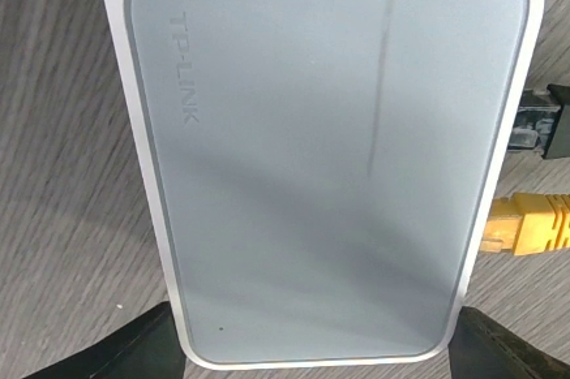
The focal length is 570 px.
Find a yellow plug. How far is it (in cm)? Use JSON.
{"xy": [538, 222], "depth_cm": 12.8}
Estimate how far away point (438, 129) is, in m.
0.101
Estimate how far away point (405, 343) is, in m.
0.142
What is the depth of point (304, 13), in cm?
8.6
